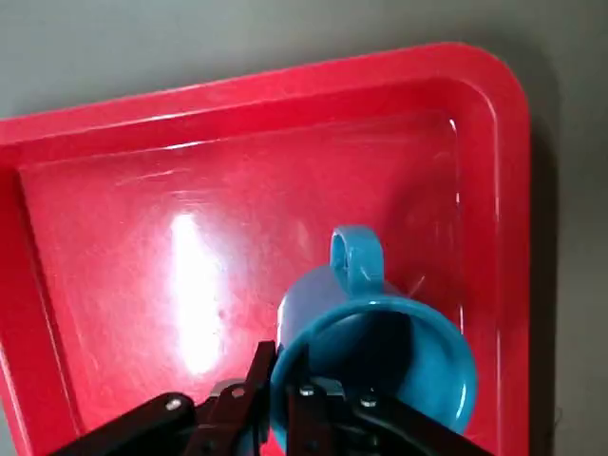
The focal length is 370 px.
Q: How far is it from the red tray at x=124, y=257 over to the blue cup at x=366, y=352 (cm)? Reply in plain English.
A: Straight-line distance, the red tray at x=124, y=257 to the blue cup at x=366, y=352: 16.7 cm.
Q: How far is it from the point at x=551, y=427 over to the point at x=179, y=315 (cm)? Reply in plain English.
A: Straight-line distance, the point at x=551, y=427 to the point at x=179, y=315: 23.1 cm.
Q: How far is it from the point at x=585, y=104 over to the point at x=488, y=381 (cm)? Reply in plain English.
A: Straight-line distance, the point at x=585, y=104 to the point at x=488, y=381: 14.0 cm.
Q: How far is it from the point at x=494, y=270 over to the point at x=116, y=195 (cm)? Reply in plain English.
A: Straight-line distance, the point at x=494, y=270 to the point at x=116, y=195: 22.1 cm.
